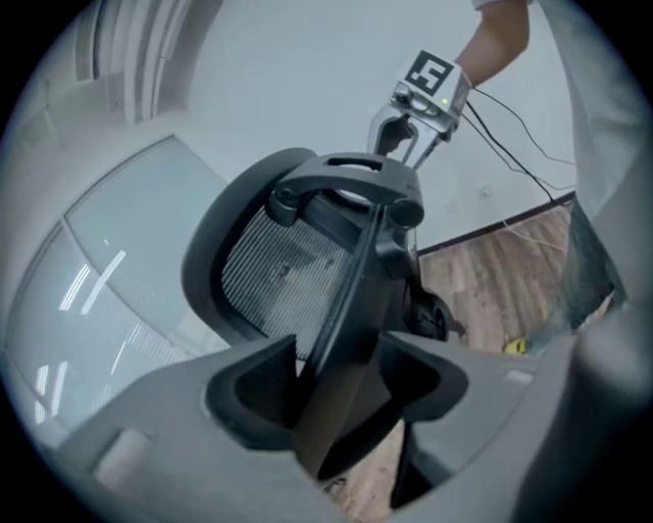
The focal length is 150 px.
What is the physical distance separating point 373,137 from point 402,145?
74.7 cm

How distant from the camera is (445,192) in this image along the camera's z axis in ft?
2.67

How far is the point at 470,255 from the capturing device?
91.2 cm

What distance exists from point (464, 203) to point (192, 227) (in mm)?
1791

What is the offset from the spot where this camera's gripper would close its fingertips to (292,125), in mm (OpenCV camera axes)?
(-266, -931, 683)

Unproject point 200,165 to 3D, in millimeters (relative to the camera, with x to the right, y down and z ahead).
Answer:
(-1021, -733, 866)

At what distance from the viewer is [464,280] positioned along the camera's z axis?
33.95 inches

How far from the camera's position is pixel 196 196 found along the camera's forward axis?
827 mm

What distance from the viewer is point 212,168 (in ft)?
3.02

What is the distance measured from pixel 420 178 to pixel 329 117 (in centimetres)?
66.4

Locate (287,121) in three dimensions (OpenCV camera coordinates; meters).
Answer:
(-0.293, -0.908, 0.779)

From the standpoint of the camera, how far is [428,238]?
1097 mm

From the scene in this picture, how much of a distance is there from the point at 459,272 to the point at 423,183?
667mm

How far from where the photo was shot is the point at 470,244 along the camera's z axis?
952 millimetres

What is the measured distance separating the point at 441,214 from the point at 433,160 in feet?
1.22

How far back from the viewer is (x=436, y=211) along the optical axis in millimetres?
922

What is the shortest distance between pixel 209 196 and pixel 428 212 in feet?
5.12

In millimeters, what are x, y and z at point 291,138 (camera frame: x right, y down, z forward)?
(-277, -826, 865)

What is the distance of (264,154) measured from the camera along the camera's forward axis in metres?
0.99
